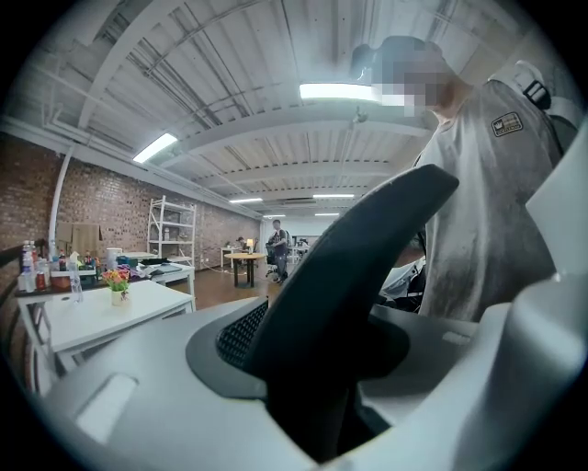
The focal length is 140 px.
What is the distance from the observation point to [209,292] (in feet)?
8.312

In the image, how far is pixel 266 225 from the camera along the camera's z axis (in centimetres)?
506.9

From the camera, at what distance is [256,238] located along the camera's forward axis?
5163 millimetres

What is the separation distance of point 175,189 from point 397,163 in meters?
5.636

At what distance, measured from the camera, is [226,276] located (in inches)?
146.73

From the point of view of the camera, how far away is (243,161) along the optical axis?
304.0cm

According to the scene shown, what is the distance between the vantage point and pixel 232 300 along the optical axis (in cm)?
229.6

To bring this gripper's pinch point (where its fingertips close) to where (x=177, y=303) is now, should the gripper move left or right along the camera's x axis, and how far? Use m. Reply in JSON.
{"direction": "left", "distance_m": 0.693}

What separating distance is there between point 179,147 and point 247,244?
2.559 metres

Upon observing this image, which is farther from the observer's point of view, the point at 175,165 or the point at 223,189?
the point at 223,189

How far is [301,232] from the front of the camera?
4.931m

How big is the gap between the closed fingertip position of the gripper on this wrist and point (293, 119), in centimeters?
219.0

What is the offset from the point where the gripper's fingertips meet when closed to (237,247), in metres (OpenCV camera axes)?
(-2.220, 0.532, 4.942)

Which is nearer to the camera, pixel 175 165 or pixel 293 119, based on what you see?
pixel 293 119

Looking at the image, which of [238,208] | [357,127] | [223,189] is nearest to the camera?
[357,127]

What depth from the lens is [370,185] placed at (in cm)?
420.3

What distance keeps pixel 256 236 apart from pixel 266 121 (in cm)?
404.5

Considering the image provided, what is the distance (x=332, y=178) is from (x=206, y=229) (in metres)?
4.535

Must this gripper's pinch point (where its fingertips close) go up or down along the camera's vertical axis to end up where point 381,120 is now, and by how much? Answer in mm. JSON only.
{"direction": "up", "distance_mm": 1520}

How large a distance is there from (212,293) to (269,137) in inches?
128.52

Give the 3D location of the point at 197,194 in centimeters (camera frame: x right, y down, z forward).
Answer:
(-312.8, -121.0, 380.1)

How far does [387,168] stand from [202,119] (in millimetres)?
3939

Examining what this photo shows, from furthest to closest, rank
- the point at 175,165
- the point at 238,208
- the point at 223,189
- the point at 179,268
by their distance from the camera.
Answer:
1. the point at 238,208
2. the point at 223,189
3. the point at 175,165
4. the point at 179,268

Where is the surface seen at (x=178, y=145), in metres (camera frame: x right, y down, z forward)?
(-2.253, -1.676, 1.945)

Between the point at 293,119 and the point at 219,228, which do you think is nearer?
the point at 293,119

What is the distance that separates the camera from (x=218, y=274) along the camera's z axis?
3.872 m

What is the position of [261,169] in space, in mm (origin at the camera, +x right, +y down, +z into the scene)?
(-892, -1645, 3396)
